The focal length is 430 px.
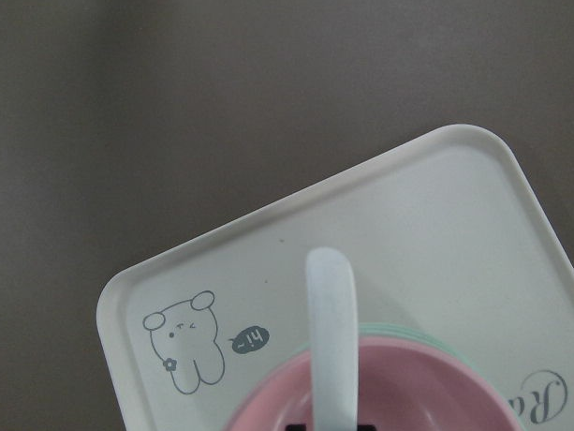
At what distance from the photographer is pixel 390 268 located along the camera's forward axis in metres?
0.279

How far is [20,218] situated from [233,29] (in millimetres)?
234

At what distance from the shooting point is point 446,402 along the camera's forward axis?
21.2 cm

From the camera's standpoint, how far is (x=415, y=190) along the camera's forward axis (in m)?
0.281

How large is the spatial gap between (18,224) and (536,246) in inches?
15.24

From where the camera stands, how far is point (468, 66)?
28.3 cm

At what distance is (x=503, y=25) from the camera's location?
0.921 feet

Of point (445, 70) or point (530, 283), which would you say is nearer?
point (530, 283)

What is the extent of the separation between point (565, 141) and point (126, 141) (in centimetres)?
30.9

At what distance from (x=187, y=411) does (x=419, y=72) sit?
0.282 meters

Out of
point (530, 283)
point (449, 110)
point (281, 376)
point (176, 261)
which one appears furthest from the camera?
point (176, 261)

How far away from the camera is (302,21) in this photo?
318 millimetres

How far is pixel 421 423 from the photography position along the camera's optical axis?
0.230 meters

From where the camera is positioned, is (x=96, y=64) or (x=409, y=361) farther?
(x=96, y=64)

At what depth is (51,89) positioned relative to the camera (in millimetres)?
370

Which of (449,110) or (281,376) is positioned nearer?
(281,376)

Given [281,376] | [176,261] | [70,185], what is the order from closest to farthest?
[281,376], [176,261], [70,185]

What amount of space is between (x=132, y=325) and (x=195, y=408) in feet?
0.248

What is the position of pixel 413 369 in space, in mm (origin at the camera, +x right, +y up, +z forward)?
(61, -75, 209)

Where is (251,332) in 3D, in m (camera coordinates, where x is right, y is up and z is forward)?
(-0.024, -0.080, 0.298)

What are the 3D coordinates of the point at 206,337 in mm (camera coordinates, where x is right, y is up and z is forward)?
(-57, -86, 306)

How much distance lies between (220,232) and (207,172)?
0.048 m

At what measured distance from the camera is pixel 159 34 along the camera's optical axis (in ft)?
1.146
